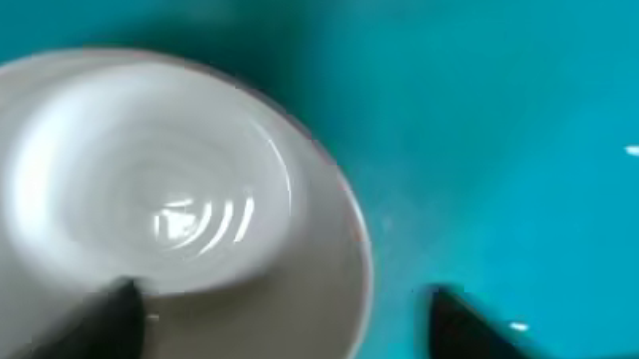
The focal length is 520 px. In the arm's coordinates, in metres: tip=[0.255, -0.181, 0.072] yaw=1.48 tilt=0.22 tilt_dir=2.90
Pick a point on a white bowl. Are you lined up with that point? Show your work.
White bowl: at (113, 239)
Where the gripper would land: (278, 185)
Gap right in the picture: about -0.053 m
Gap up in the picture: about -0.022 m
Picture right, in the arm's axes = (cos(yaw), sin(yaw)) = (cos(1.48), sin(1.48)) = (0.091, 0.996)
Picture up, in the arm's axes = (-sin(yaw), cos(yaw)) = (-0.996, 0.091)
Move = gap right * picture right + gap up * picture up = -0.053 * (0.091, 0.996) + (-0.022) * (-0.996, 0.091) = (0.017, -0.055) m
Goal = tip + move = (0.255, -0.181) + (0.017, -0.055) = (0.272, -0.236) m
Distance to move = sqrt(0.017^2 + (-0.055)^2) = 0.058 m
Lined up (within 0.02 m)? 0.058 >= 0.02, so no
